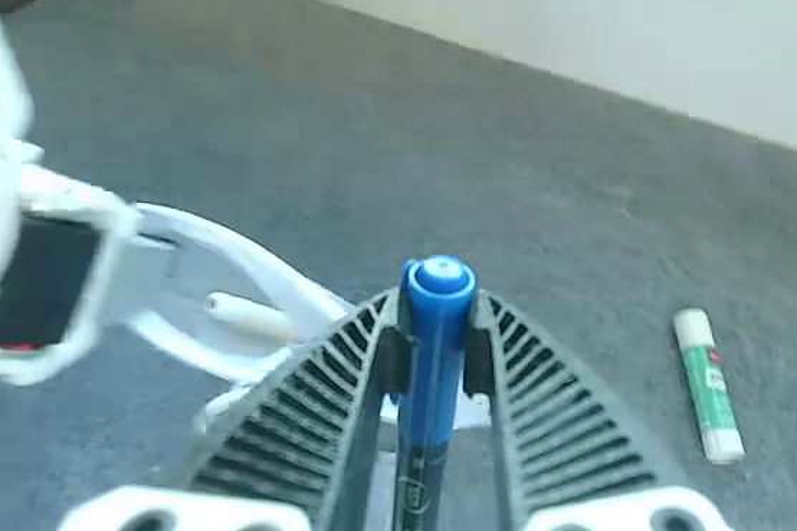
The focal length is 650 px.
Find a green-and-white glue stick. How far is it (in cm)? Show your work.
Location: (722, 443)
Edge pixels: (689, 310), (727, 463)
Apparent size = √((727 − 689)² + (463 − 310)²) = 158 px
Actual size ≈ 8.7 cm
Distance = focal length × actual size ÷ apparent size = 650 × 8.7 ÷ 158 = 35.8 cm
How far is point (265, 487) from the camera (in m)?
0.081
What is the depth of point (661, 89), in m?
0.503
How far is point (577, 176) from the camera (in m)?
0.476
